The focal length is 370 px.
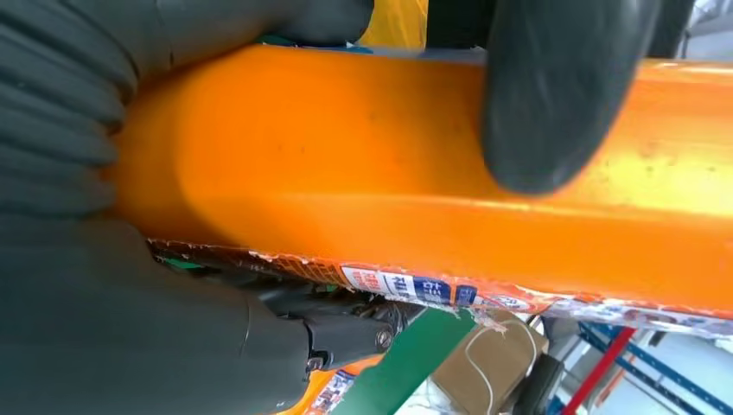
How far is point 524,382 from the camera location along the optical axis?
2.434ft

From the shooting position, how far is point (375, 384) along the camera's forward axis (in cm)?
60.3

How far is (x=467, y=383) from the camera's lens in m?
0.749

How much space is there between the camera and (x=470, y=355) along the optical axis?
780mm

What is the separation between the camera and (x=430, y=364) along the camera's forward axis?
708mm
